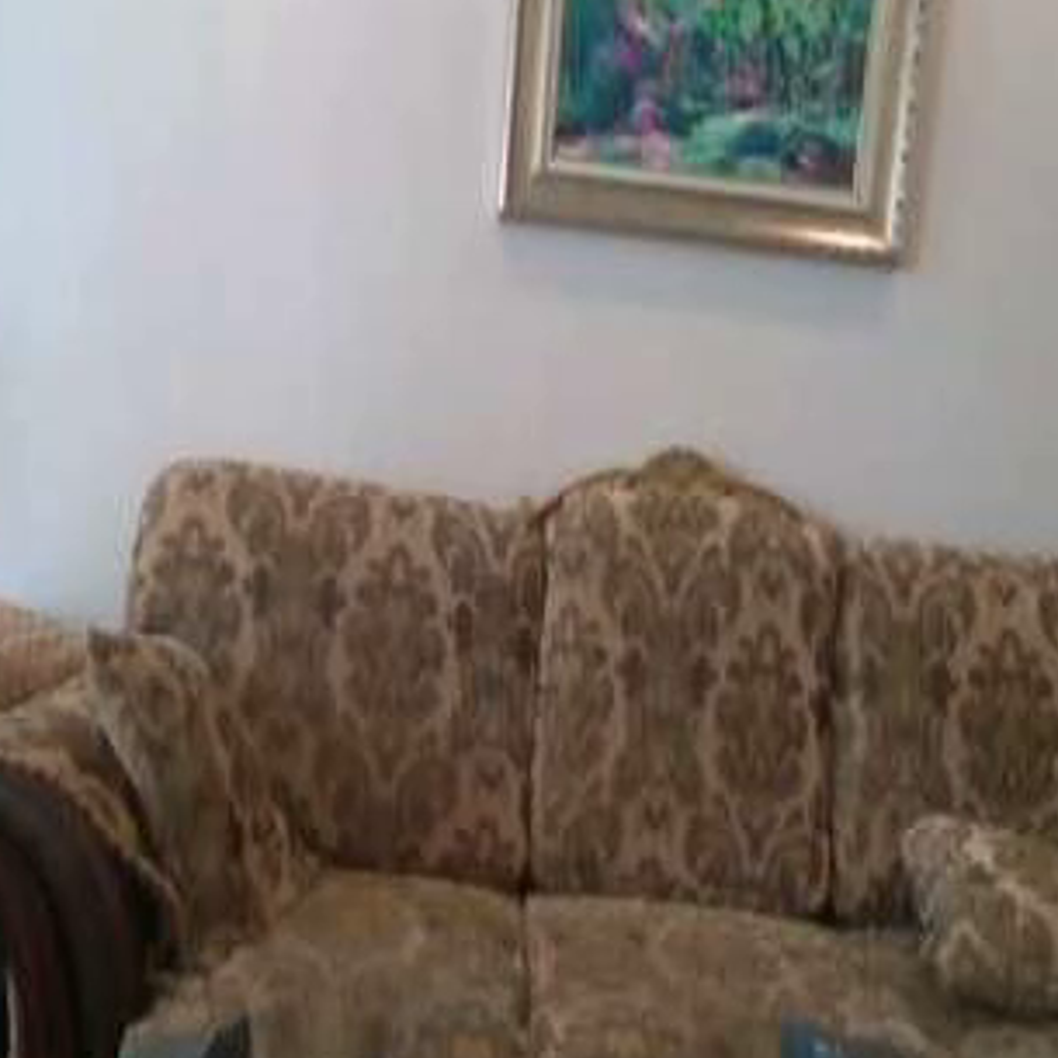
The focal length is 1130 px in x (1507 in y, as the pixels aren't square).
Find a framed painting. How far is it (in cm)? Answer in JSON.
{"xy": [719, 29], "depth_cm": 216.3}
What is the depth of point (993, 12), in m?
2.157
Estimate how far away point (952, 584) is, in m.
1.991
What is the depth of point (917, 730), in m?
1.960
